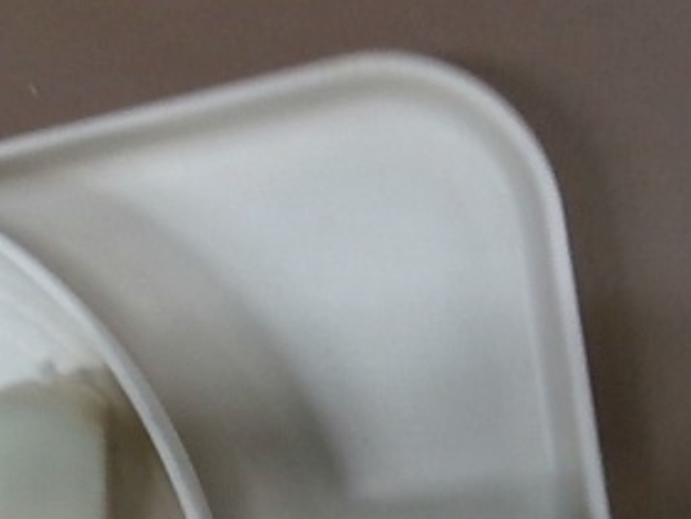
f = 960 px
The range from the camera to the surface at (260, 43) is 19.7cm.
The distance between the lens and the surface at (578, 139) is 17.6cm.
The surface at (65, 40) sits 21.2cm from the camera.
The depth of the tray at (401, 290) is 18.2cm.
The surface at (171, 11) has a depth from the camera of 20.4cm.
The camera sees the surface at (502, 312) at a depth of 17.6cm.
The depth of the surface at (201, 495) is 17.8cm.
